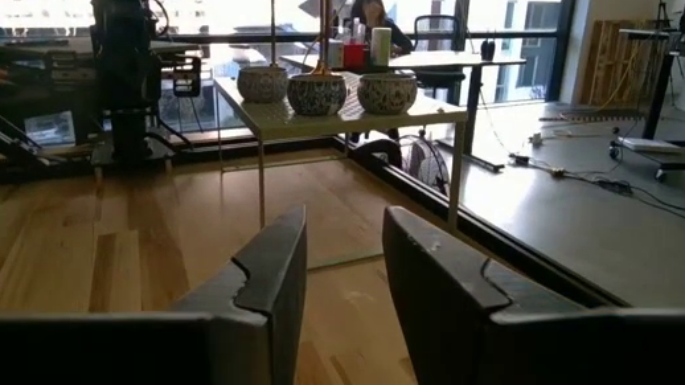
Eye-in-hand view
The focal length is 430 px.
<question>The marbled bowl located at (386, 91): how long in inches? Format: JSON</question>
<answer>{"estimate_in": 2.3}</answer>
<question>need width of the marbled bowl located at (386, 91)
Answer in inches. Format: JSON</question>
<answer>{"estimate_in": 1.6}</answer>
